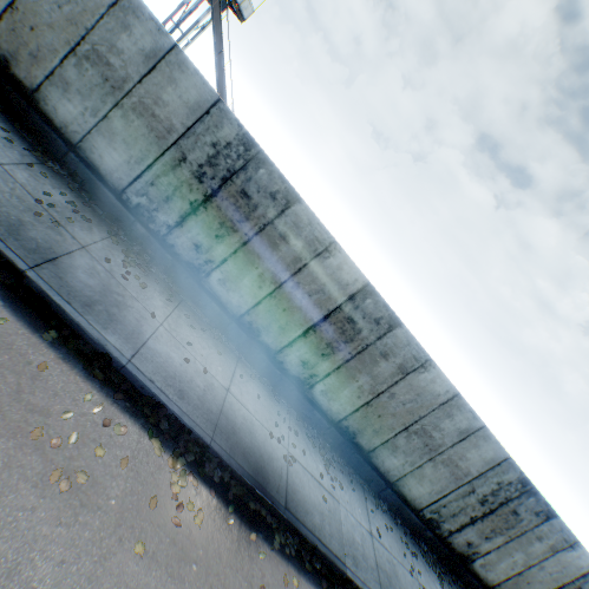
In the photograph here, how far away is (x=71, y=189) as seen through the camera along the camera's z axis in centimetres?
749

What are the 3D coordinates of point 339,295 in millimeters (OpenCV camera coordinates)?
(1020, 2, 8553)

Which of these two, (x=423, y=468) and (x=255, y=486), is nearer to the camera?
(x=255, y=486)

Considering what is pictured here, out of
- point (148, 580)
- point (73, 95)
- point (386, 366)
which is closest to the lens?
point (148, 580)

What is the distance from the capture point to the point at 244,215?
7986 mm

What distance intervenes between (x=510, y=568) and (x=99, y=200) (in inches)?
577

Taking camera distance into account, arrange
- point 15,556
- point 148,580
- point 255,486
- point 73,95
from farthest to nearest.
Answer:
1. point 73,95
2. point 255,486
3. point 148,580
4. point 15,556

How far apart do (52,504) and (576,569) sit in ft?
45.9

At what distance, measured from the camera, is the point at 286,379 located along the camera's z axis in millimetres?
9279

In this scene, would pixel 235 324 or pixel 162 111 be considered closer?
pixel 162 111

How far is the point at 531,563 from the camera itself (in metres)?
11.2

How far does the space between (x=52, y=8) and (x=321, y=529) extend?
35.8 ft

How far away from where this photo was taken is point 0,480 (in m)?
3.85

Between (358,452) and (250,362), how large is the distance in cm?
373

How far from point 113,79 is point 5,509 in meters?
7.11

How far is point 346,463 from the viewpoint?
9988 mm

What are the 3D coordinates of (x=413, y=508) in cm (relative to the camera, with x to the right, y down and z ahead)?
(325, 577, 1059)

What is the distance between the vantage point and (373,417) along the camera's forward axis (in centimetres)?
963

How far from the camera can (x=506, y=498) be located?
10.4 metres

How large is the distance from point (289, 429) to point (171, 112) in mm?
7156

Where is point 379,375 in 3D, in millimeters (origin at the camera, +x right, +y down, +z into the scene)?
(2058, 1938, 9227)

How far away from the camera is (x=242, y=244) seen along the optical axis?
26.9 feet

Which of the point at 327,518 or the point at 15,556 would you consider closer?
the point at 15,556
